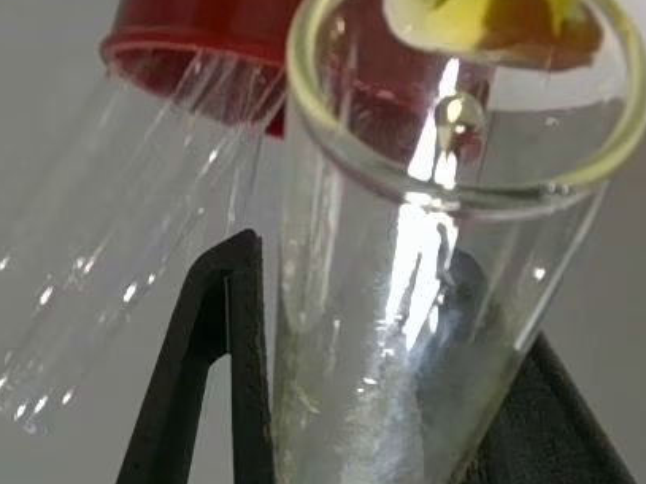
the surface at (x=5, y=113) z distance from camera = 15.3 in
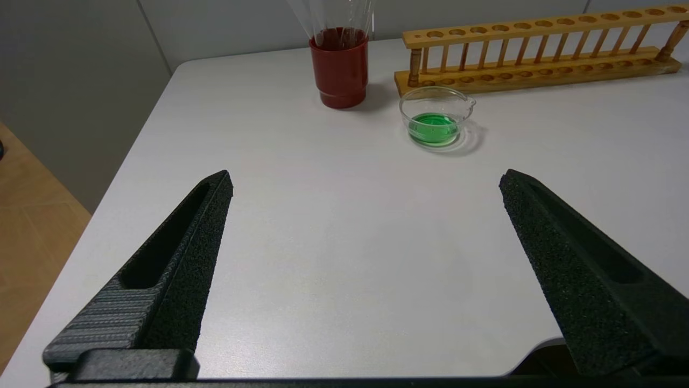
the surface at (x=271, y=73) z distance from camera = 23.2 in
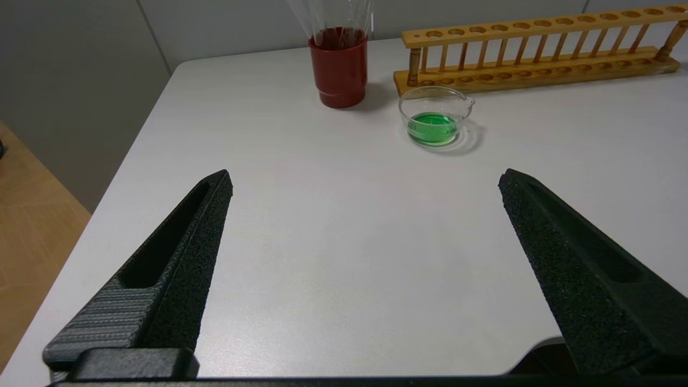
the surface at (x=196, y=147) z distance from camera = 18.3 in
